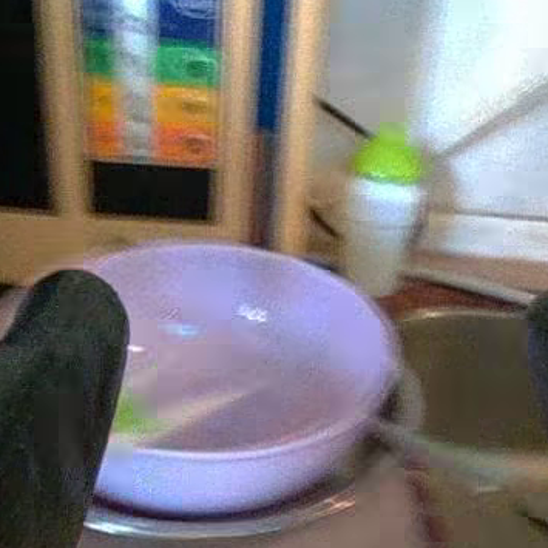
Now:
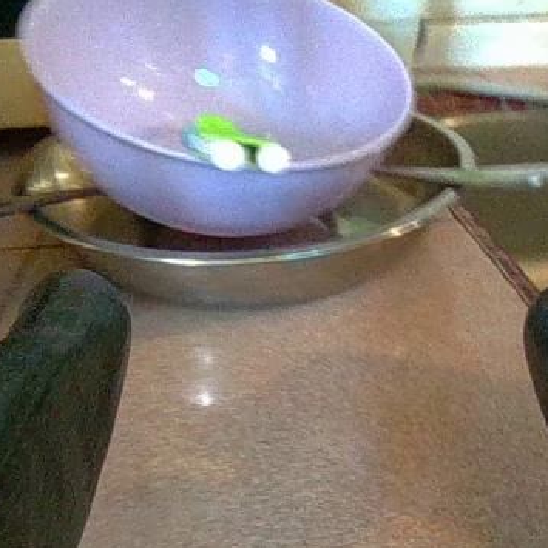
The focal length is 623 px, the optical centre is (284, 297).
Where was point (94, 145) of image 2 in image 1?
hidden
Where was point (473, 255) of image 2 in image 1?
[397, 506]
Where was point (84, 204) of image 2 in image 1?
hidden
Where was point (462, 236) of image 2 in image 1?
[394, 479]
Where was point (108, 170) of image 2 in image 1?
hidden
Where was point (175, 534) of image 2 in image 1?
out of view
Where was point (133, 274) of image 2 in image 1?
hidden
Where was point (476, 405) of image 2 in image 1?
out of view
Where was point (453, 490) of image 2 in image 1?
out of view
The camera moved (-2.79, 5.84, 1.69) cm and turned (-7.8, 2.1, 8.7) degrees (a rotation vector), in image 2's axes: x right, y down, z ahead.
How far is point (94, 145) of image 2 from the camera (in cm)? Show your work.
Match in image 1: hidden, so can't triangulate
Depth ≈ 19.0 cm
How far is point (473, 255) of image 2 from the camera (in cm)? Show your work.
Match in image 1: (397, 506)
Lens distortion: small
With the camera's turn undone = (397, 506) rotated by (7.8, -2.1, -8.7) degrees = (393, 398)
Parallax in y = 398 - 255 = 143 px
Pixels from centre = 398 - 297 = 101 px
Depth = (focal length * move down - pixels from centre * move ahead) / parallax = (623 * 5.84 - 101 * 1.69) / 143 = (3638.32 - 170.69) / 143 = 3467.63 / 143 = 24.2 cm
